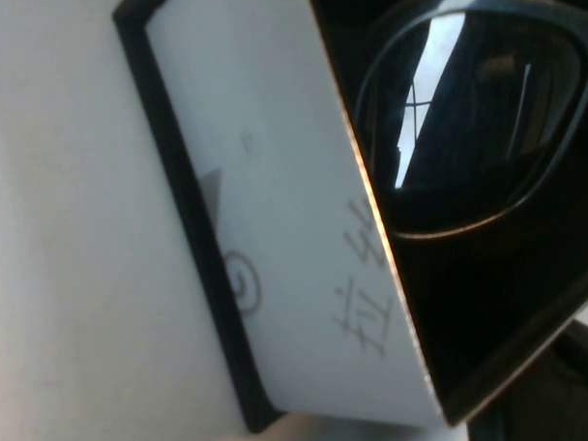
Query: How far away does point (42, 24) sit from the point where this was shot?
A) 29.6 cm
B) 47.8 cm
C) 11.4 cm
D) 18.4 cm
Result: C) 11.4 cm
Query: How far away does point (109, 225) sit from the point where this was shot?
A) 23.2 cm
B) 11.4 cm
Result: B) 11.4 cm
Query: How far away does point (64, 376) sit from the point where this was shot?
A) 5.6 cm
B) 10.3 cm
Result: B) 10.3 cm
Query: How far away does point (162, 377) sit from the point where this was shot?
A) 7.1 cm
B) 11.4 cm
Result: B) 11.4 cm
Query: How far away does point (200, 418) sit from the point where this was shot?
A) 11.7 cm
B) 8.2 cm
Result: A) 11.7 cm
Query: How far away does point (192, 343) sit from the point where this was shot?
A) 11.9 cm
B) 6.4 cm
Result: A) 11.9 cm
